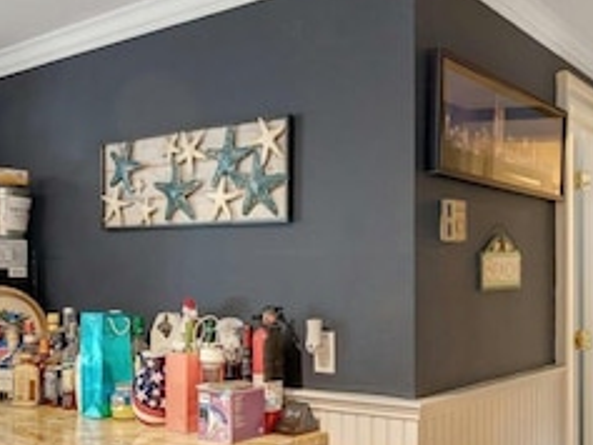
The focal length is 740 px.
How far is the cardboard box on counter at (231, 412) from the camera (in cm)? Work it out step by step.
Edges: (197, 412), (266, 412)
Physical size ≈ 17.9 cm
Apparent size = 266 - 197 = 69 px
Depth = focal length · physical size / apparent size = 740 · 17.9 / 69 = 192.0 cm
